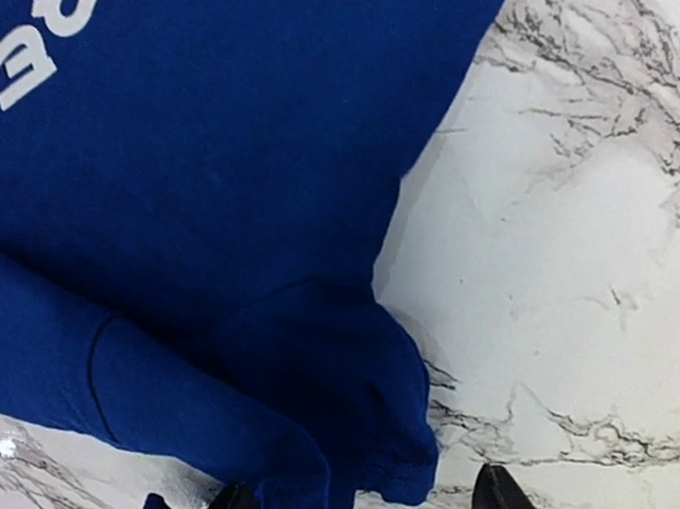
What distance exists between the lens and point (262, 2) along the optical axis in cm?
14.0

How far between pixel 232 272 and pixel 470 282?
78 millimetres

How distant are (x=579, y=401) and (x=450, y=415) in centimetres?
5.0

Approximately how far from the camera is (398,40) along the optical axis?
0.140 m

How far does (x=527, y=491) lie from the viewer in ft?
0.575

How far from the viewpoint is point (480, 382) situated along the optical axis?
165 millimetres

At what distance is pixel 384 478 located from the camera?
0.552 feet

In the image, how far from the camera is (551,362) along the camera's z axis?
0.529 feet

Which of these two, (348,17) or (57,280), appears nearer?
(348,17)

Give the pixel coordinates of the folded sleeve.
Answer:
(331,373)

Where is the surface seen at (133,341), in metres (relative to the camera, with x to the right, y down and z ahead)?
(-0.067, 0.028, 0.150)

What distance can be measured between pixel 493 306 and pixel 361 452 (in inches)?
2.66

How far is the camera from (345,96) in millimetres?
145

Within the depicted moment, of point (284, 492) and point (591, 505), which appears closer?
point (284, 492)

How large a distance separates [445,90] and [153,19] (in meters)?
0.098

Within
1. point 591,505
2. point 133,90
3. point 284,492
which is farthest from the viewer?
point 591,505

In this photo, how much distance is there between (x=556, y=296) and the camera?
155 mm

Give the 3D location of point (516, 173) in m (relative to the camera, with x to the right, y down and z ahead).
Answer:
(0.055, -0.025, 0.148)
